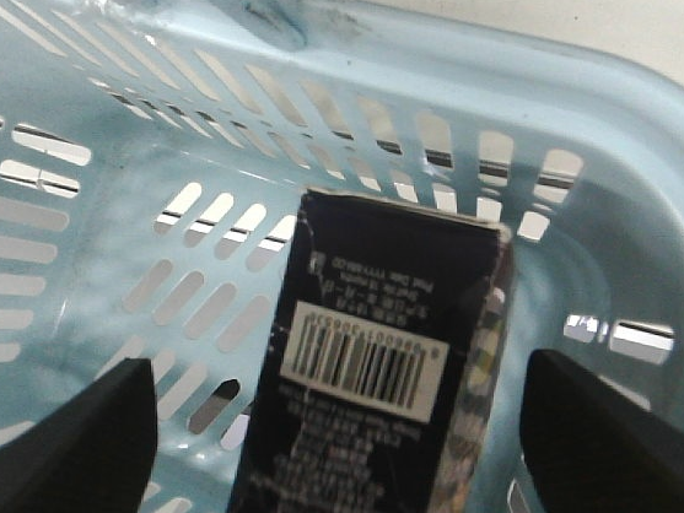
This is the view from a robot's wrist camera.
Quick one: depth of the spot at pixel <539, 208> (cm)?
about 19.3 centimetres
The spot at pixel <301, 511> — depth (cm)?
about 11.3 centimetres
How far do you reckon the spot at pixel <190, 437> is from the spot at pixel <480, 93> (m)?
about 0.223 metres
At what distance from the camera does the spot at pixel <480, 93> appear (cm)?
about 13.1 centimetres
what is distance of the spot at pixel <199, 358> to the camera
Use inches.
about 11.6 inches
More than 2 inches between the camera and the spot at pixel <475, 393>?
yep
